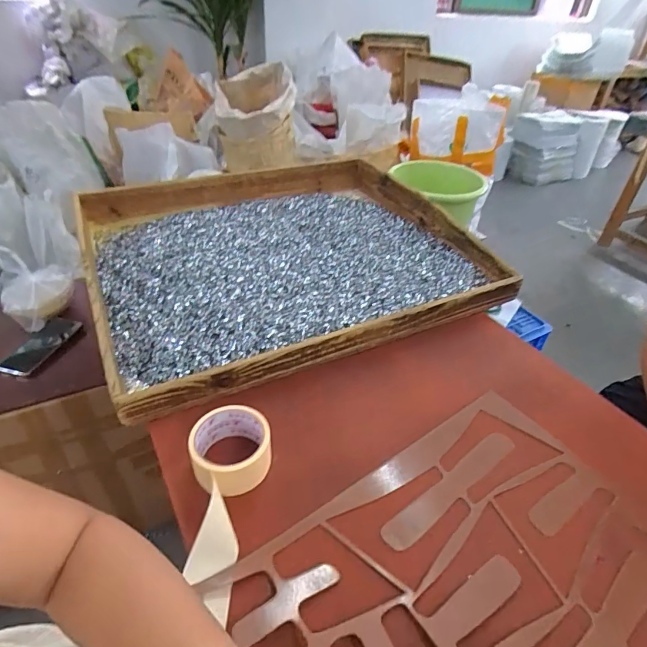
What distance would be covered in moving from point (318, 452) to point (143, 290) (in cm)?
42.5

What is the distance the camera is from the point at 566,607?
0.414 m

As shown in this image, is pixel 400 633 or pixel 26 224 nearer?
pixel 400 633

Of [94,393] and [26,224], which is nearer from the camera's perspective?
[94,393]

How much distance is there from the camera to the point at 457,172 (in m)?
1.358

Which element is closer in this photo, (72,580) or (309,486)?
(72,580)

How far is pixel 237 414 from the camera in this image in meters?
0.528

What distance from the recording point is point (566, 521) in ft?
1.571

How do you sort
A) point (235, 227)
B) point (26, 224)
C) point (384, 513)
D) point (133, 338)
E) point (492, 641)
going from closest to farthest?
point (492, 641), point (384, 513), point (133, 338), point (235, 227), point (26, 224)

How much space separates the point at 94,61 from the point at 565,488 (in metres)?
2.710

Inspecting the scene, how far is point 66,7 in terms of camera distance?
6.587ft

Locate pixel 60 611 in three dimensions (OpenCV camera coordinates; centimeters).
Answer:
(-18.9, 20.7, 30.7)

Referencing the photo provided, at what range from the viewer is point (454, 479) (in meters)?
0.519

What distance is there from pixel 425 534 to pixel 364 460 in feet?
0.366

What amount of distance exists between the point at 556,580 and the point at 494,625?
8.9 cm

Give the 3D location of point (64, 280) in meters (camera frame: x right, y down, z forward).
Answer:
(-0.584, -0.096, 0.960)

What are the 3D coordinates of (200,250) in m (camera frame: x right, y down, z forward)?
(-0.252, -0.150, 0.871)

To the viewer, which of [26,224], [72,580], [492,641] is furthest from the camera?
[26,224]

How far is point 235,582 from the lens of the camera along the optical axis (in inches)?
16.19

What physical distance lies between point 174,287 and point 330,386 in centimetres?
33.4

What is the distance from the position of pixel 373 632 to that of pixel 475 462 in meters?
0.234

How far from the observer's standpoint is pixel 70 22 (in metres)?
2.048

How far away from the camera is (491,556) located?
44.8 cm
